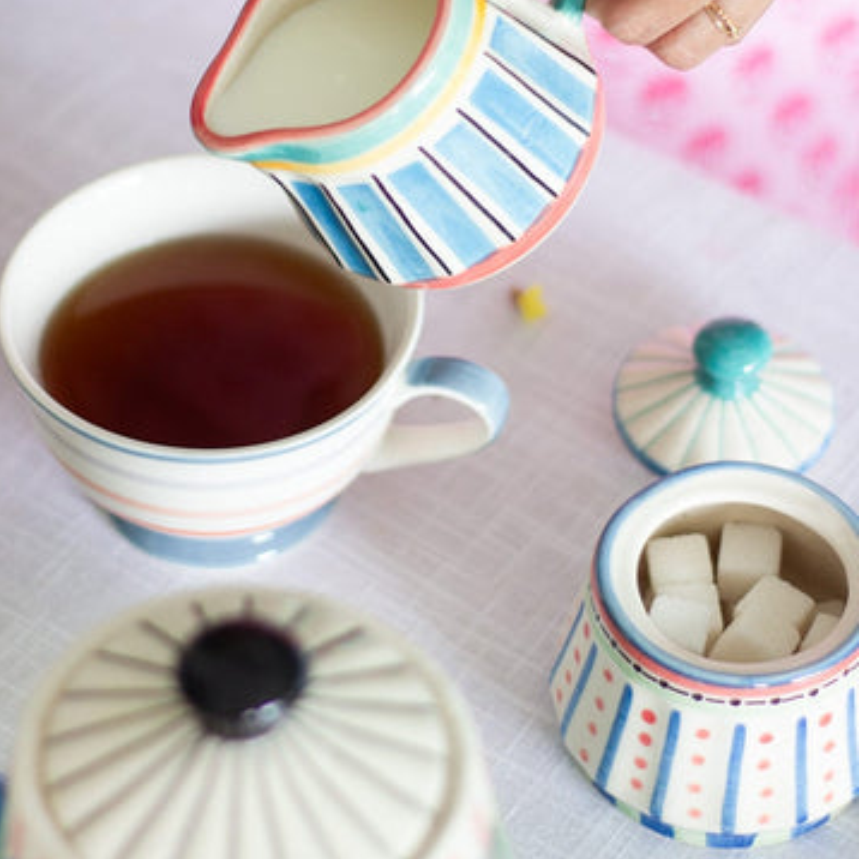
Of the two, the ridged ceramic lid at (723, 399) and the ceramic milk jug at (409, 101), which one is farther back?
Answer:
the ridged ceramic lid
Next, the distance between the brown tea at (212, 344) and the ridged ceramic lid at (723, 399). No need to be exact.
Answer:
14 cm
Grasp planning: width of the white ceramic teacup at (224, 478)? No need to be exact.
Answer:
12 cm
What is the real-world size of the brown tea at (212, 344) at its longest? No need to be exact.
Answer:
9 cm
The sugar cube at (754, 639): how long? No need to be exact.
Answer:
2 cm
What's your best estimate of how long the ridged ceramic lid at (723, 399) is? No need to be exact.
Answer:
6 cm
